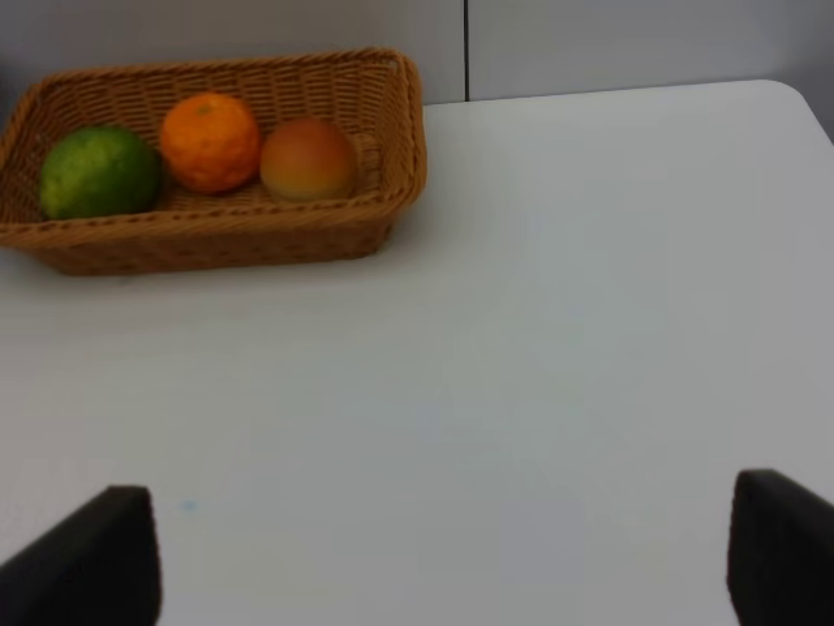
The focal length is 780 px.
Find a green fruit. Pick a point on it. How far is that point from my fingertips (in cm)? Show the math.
Where the fingertips would meet: at (445, 520), depth ≈ 12.0 cm
Green fruit: at (97, 171), depth ≈ 53.2 cm
Forward = object depth - fingertip depth = 53.2 - 12.0 = 41.2 cm
Right of the fingertips ≈ -21.8 cm
Down from the fingertips ≈ -12.9 cm
Total distance = √(forward² + right² + down²) = √(41.2² + (-21.8)² + (-12.9)²) = 48.4 cm
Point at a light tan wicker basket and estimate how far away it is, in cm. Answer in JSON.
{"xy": [209, 235], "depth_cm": 49.5}
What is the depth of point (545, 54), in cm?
65.0
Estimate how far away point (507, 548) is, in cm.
40.0
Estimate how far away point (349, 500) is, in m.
0.42
